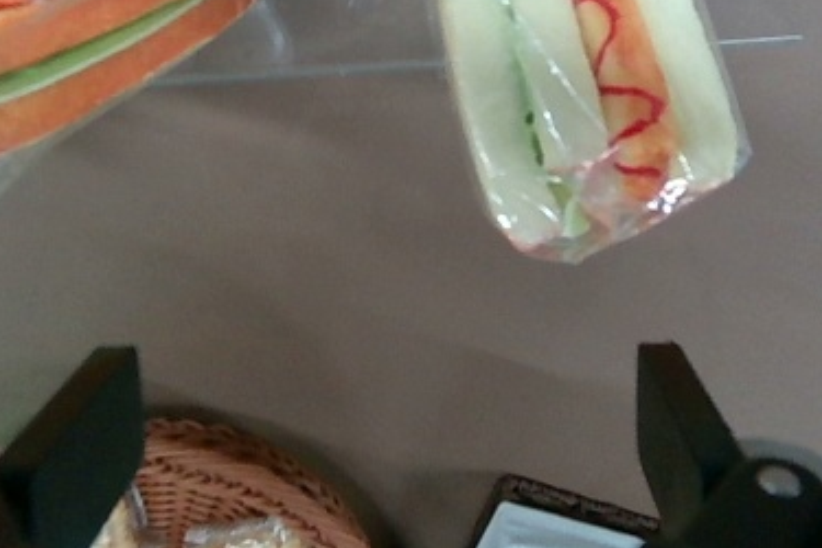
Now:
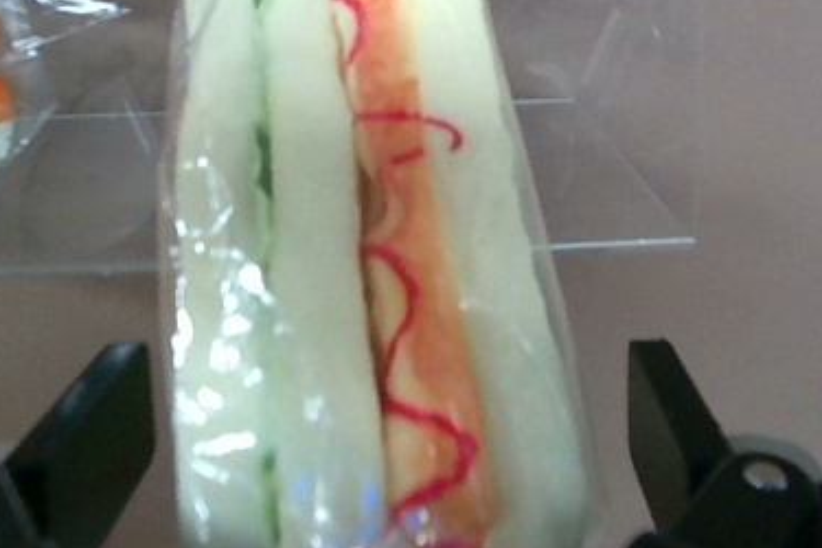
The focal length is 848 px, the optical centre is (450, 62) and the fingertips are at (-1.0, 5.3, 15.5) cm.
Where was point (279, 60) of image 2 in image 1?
out of view
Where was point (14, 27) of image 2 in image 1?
out of view
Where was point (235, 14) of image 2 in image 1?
out of view
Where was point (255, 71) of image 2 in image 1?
out of view
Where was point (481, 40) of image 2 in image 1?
out of view
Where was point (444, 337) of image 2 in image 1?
[637, 42]
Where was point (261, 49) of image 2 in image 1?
out of view
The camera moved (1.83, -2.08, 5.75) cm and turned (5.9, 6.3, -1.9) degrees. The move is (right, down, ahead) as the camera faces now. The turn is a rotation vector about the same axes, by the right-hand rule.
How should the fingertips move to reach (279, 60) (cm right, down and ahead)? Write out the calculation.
Match in image 1: out of view, so can't triangulate
Depth ≈ 13.6 cm
Right of the camera = (x − centre x) × depth / focal length = (279 − 450) × 13.6 / 848 = -2.7 cm
Down from the camera = (y − centre y) × depth / focal length = (60 − 62) × 13.6 / 848 = 0.0 cm
Offset = (right, down, depth) − fingertips = (-2.7, 0.0, 13.6) − (-1.0, 5.3, 15.5) = (-1.7, -5.3, -1.9) cm
Would closing now pinch that exact spot? no
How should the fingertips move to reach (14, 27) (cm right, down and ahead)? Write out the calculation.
Match in image 1: out of view, so can't triangulate
Depth ≈ 18.8 cm
Right of the camera = (x − centre x) × depth / focal length = (14 − 450) × 18.8 / 848 = -9.7 cm
Down from the camera = (y − centre y) × depth / focal length = (27 − 62) × 18.8 / 848 = -0.8 cm
Offset = (right, down, depth) − fingertips = (-9.7, -0.8, 18.8) − (-1.0, 5.3, 15.5) = (-8.7, -6.1, 3.3) cm
Would closing now pinch that exact spot? no
